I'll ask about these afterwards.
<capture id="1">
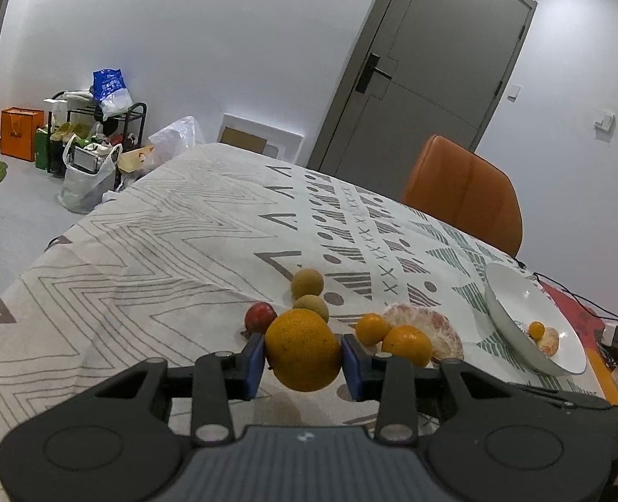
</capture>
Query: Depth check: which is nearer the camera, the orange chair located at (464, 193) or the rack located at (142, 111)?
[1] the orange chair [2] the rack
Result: [1]
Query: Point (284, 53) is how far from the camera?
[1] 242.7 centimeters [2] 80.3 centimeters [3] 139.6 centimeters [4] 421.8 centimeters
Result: [3]
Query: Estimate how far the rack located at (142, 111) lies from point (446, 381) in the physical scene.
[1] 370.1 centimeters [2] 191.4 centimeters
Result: [2]
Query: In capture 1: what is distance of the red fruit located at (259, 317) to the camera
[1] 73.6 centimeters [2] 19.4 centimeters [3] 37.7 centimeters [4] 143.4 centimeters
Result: [2]
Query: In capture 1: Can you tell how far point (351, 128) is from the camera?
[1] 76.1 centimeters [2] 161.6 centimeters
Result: [2]
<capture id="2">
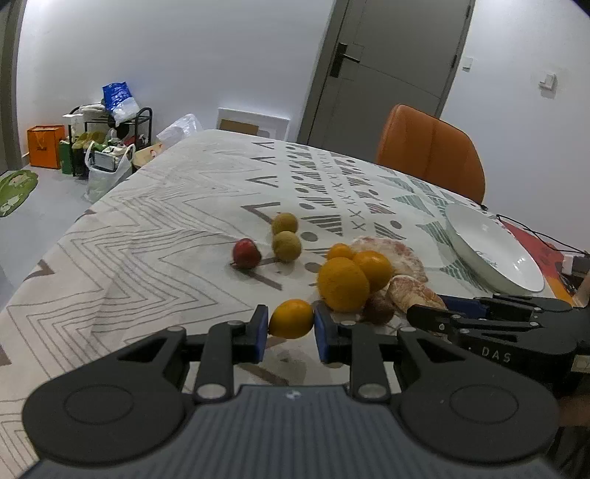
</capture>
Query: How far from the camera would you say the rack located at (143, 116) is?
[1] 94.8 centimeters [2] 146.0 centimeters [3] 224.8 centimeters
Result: [2]
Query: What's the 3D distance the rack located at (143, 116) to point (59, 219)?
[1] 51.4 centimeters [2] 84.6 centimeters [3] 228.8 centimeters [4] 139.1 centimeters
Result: [2]
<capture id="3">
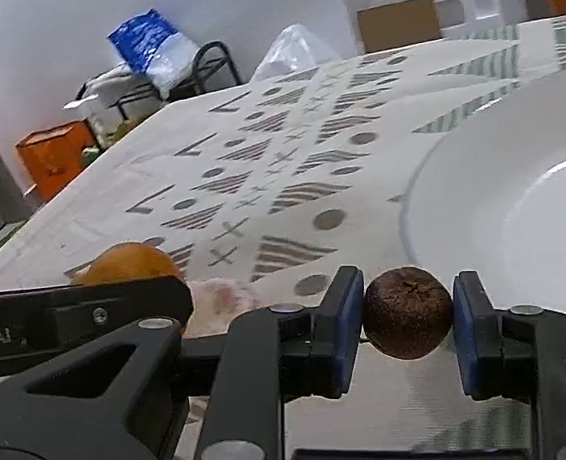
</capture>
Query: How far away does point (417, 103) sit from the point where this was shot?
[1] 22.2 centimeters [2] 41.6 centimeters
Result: [2]
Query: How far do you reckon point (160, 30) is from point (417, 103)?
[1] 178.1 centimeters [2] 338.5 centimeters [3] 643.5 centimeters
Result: [1]
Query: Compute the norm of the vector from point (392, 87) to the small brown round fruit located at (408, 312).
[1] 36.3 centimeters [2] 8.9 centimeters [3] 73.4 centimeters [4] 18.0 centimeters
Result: [1]
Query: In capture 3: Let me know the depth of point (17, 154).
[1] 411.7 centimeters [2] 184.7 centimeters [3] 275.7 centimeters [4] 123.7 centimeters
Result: [3]
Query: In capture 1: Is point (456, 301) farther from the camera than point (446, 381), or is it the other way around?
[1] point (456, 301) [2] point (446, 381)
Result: [1]
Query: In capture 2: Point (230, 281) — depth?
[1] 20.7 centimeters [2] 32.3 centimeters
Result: [1]
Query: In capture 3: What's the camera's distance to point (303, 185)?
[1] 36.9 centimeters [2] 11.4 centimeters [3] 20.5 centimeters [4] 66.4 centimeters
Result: [1]
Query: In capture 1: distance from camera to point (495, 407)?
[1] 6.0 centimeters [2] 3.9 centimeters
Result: [1]
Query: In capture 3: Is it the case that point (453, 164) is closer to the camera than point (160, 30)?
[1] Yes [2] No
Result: [1]
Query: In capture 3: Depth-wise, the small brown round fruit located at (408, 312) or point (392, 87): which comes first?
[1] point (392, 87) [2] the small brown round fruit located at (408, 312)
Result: [2]
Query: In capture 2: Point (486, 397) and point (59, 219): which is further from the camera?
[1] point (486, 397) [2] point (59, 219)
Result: [2]
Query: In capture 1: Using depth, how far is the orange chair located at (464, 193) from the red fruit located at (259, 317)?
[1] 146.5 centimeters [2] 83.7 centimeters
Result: [2]
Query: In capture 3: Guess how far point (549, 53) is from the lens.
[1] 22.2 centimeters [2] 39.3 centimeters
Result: [2]
